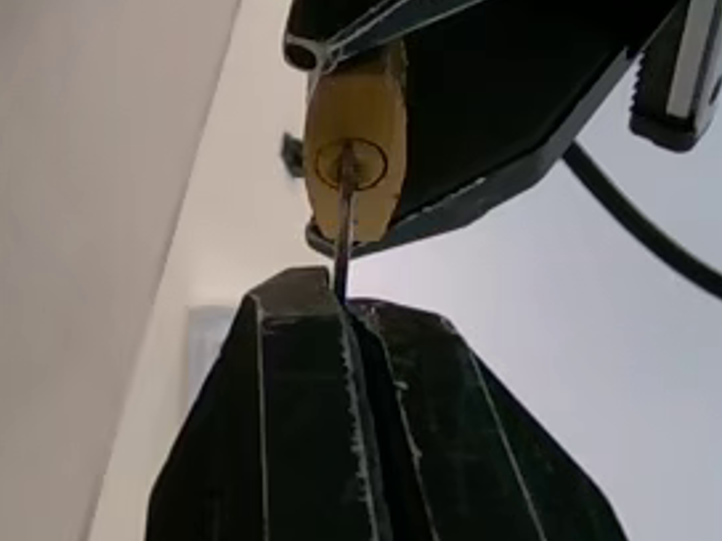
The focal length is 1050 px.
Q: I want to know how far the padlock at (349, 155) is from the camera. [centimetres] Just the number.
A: 10.3
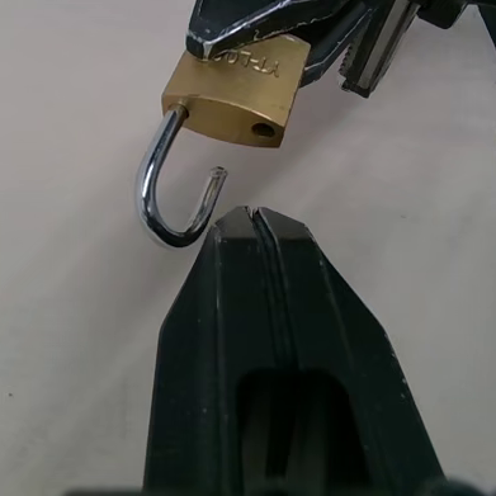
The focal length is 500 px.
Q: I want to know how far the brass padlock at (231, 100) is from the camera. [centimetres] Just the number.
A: 9.3
